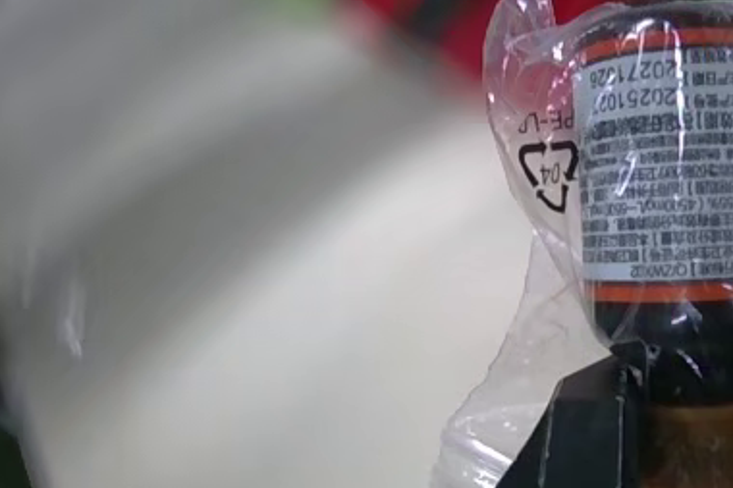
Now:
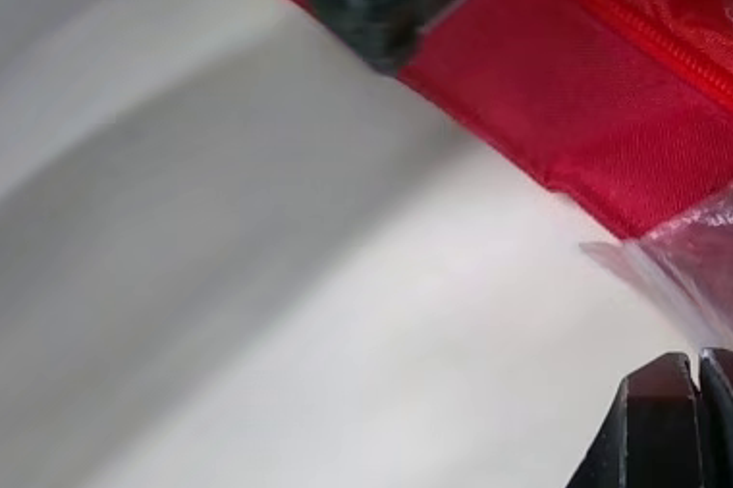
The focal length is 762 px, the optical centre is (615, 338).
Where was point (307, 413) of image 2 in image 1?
[346, 336]
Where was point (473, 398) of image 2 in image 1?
[443, 317]
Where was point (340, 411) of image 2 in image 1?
[366, 333]
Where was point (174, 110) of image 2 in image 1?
[248, 174]
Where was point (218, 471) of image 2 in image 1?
[294, 373]
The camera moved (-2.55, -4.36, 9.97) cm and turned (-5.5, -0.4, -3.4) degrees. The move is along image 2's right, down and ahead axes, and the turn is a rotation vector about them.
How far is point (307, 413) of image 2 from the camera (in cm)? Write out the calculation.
In image 1: (346, 336)
Lens distortion: small
With the camera's turn undone = (346, 336) rotated by (5.5, 0.4, 3.4) degrees = (353, 247)
Parallax in y = 247 - 413 = -166 px
Pixels from centre = 247 - 338 = -91 px
Depth = (focal length * move down - pixels from centre * move ahead) / parallax = (762 * (-4.36) - (-91) * 9.97) / (-166) = (-3322.32 - (-907.27)) / (-166) = -2415.05 / (-166) = 14.5 cm
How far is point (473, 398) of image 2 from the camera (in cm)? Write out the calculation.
In image 1: (443, 317)
Lens distortion: small
With the camera's turn undone = (443, 317) rotated by (5.5, 0.4, 3.4) degrees = (451, 233)
Parallax in y = 233 - 398 = -165 px
Pixels from centre = 233 - 338 = -105 px
Depth = (focal length * move down - pixels from centre * move ahead) / parallax = (762 * (-4.36) - (-105) * 9.97) / (-165) = (-3322.32 - (-1046.85)) / (-165) = -2275.47 / (-165) = 13.8 cm
